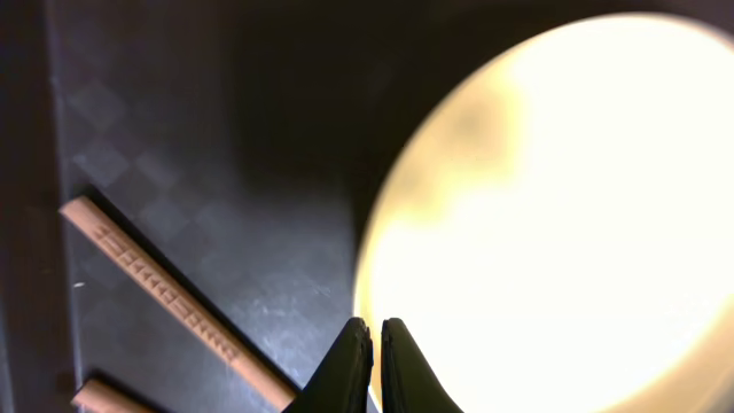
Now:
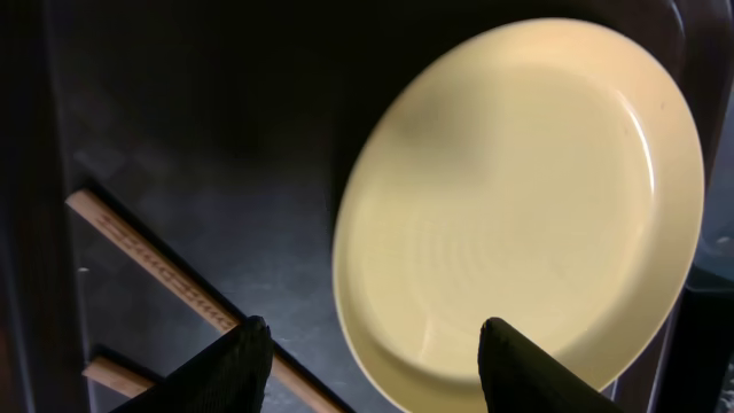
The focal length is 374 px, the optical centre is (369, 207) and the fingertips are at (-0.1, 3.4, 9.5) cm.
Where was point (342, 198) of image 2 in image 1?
[365, 229]
